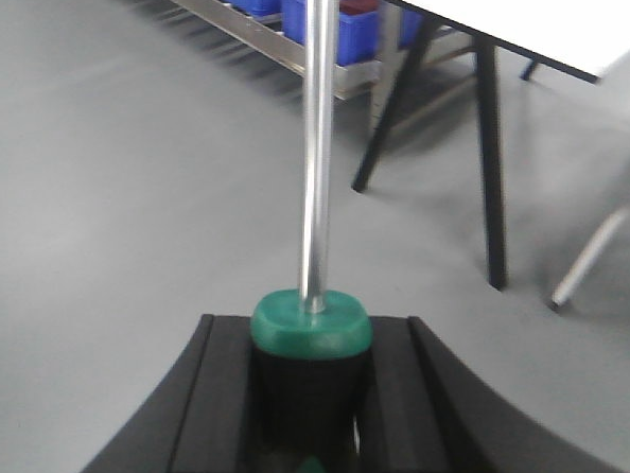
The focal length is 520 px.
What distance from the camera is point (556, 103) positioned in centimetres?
213.2

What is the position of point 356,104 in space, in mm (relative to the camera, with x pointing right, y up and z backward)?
(171, 543, -2136)

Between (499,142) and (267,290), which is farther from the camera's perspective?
(267,290)

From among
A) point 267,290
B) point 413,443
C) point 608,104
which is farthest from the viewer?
point 608,104

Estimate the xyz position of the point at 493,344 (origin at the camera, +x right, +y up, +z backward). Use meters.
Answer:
(0.463, -0.279, -1.385)

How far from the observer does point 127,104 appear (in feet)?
7.048

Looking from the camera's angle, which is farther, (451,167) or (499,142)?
(451,167)

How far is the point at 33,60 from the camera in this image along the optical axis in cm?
239.0

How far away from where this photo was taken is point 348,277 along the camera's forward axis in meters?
1.535

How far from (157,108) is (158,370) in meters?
1.196

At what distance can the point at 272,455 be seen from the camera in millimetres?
106

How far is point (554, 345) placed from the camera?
1.381 m

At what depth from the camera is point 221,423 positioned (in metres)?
0.079

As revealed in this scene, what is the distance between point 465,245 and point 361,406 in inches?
62.30

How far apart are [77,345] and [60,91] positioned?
51.30 inches

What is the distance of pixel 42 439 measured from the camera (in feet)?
4.033

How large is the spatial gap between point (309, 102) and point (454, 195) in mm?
1735

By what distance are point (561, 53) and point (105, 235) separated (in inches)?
53.11

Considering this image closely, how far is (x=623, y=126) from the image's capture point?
2022mm

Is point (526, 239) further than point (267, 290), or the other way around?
point (526, 239)

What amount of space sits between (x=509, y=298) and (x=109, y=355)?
3.553 ft

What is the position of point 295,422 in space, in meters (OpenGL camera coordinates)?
(-0.004, -0.037, -0.107)

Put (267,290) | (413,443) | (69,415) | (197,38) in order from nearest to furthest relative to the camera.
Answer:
(413,443) < (69,415) < (267,290) < (197,38)
